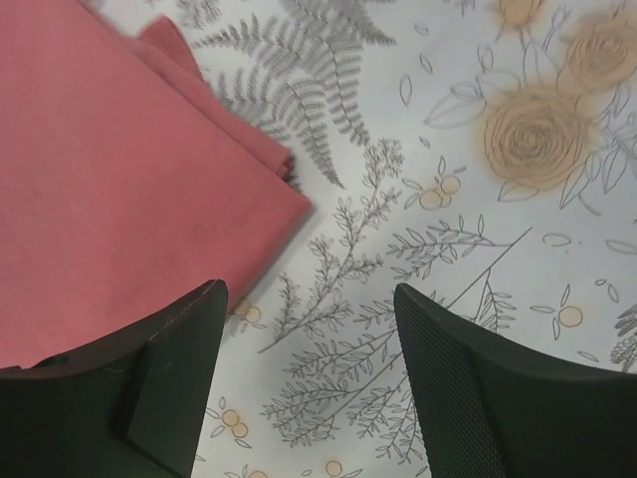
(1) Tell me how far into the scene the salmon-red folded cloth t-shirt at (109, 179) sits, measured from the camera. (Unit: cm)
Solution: 18
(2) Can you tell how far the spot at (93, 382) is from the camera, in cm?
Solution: 6
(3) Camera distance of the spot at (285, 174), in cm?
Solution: 18
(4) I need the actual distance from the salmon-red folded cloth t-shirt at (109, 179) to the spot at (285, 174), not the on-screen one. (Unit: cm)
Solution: 8
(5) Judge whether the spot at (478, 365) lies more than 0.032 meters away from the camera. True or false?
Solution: true
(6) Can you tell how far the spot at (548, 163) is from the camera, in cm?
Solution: 16
